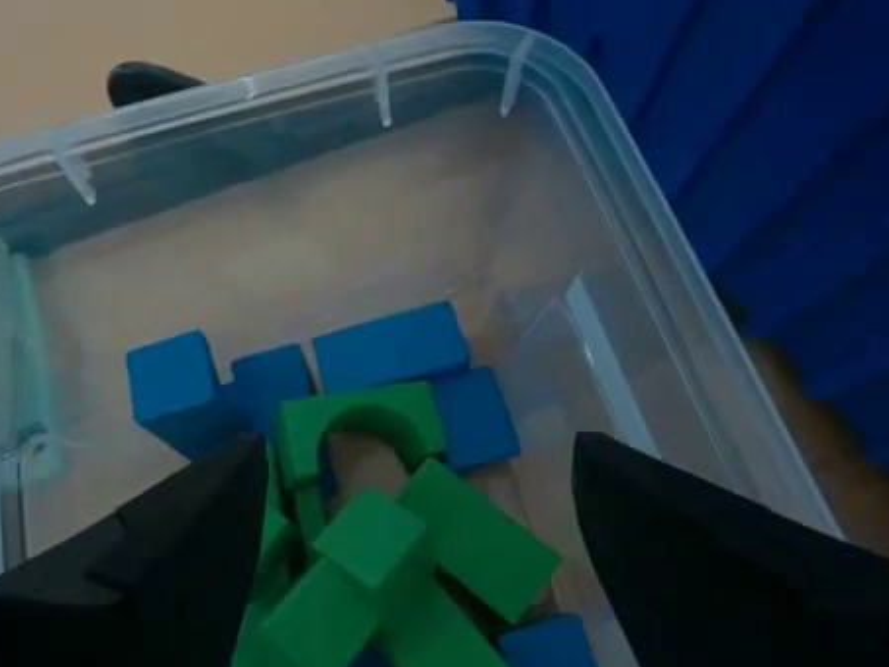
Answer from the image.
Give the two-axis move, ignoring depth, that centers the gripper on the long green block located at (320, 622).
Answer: 2.5 centimetres to the left; 9.6 centimetres down
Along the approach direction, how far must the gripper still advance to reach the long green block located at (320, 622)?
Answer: 6.4 centimetres
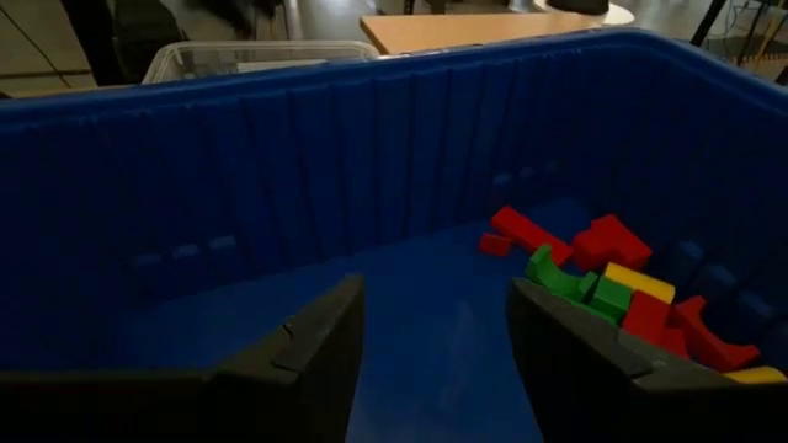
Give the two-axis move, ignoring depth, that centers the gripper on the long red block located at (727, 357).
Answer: 26.1 centimetres to the right; 16.2 centimetres down
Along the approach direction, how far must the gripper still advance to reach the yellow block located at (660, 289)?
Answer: 23.0 centimetres
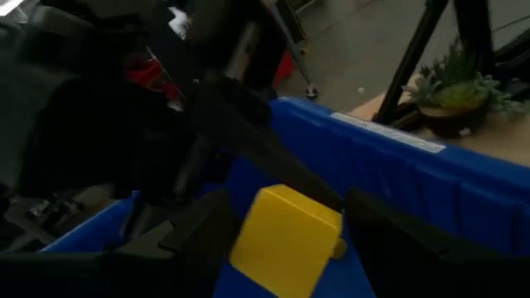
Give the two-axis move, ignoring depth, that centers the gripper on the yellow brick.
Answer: 0.4 centimetres to the left; 1.6 centimetres down
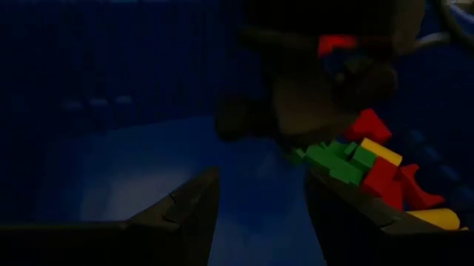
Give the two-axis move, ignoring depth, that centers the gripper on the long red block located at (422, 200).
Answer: 24.3 centimetres to the right; 14.7 centimetres down
